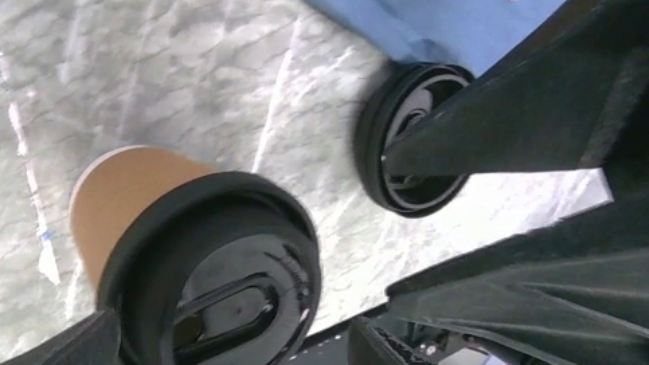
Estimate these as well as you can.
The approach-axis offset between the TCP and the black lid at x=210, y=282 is 0.7 in.
